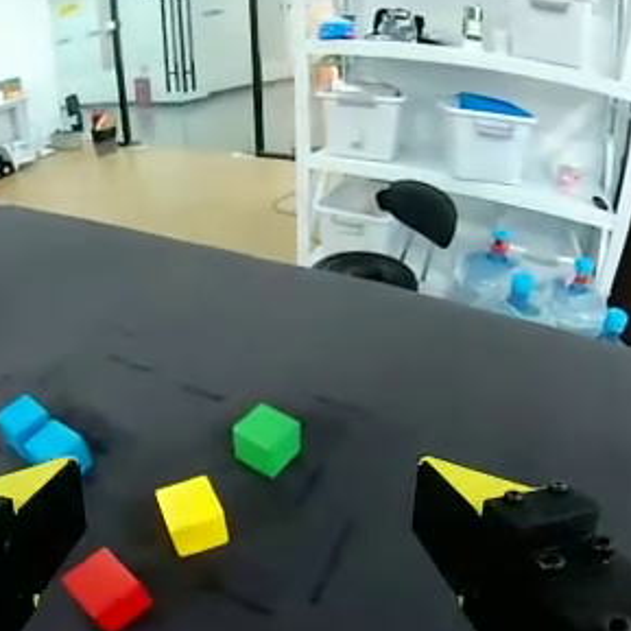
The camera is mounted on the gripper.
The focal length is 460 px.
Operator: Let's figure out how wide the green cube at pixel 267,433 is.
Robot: 0.04 meters
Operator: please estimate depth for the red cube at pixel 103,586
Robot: 0.18 meters
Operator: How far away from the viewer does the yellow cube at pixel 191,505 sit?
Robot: 0.23 meters
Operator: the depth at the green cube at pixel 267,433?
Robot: 0.27 meters
